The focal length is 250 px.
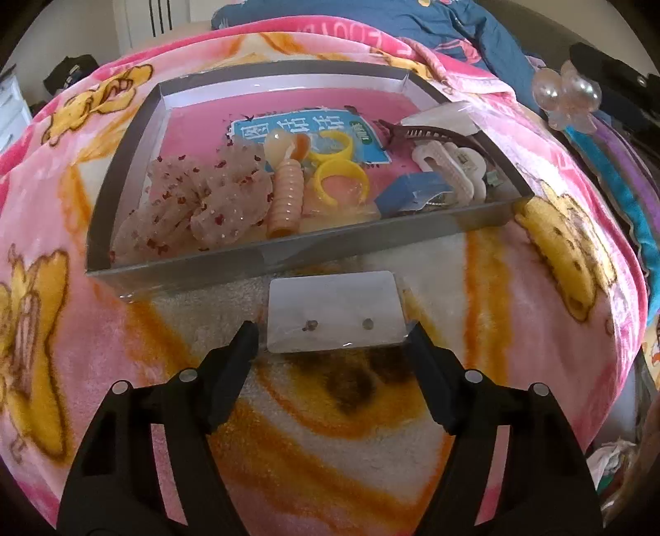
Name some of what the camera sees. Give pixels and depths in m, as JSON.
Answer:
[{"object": "white earring card", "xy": [334, 313], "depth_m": 0.113}, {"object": "dotted scrunchie", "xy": [206, 198], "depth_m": 0.112}, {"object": "blue clip", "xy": [413, 196], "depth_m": 0.127}, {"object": "grey tray", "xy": [289, 252], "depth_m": 0.112}, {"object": "peach ribbed clip", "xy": [287, 198], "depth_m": 0.134}, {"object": "brown clip", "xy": [433, 134], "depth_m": 0.176}]

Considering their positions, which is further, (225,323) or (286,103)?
(286,103)

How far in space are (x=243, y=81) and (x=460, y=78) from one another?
38.0cm

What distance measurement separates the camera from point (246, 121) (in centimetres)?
19.5

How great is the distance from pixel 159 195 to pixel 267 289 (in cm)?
8.2

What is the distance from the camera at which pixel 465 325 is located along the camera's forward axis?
0.13 metres

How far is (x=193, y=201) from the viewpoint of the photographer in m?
0.12

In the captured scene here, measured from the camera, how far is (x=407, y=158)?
0.19m

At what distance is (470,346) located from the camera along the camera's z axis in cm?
12.1

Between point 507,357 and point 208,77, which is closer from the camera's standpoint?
point 507,357

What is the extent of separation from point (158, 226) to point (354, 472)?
0.483 ft

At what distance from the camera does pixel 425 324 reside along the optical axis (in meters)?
0.12

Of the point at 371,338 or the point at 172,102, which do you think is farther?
the point at 172,102

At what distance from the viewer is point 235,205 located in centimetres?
9.9

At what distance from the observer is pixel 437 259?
15.1 cm

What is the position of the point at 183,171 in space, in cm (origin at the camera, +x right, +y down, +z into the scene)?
(-8.9, -5.5, 12.9)

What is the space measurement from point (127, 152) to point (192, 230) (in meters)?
0.11

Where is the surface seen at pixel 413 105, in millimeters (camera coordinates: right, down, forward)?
(102, -192, 256)
